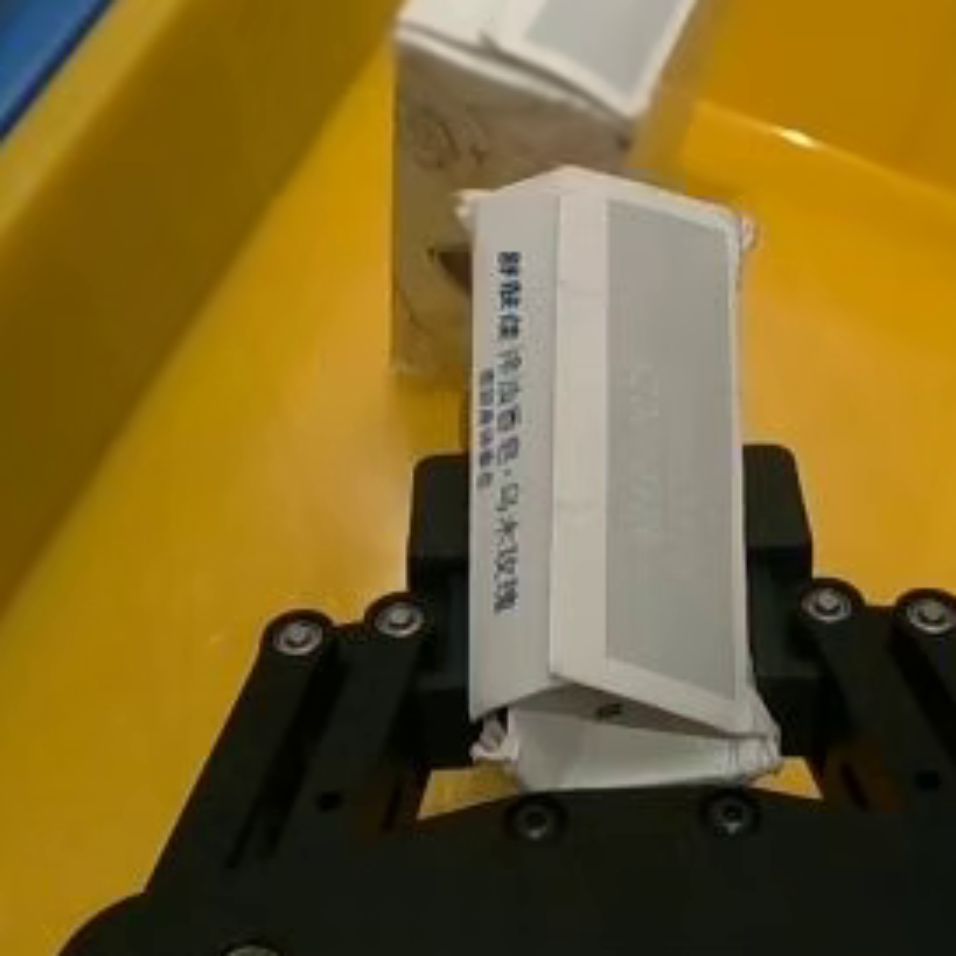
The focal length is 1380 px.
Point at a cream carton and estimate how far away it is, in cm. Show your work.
Location: (611, 442)
Edges: (474, 485), (739, 469)
Span in pixels = √((739 − 474)² + (485 − 469)²) = 265 px
Physical span ≈ 2.9 cm
Distance from the camera = focal length × physical span / span in pixels = 1380 × 2.9 / 265 = 15.1 cm
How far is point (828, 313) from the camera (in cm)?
27.2
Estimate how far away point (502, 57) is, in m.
0.173
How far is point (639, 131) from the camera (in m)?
0.174
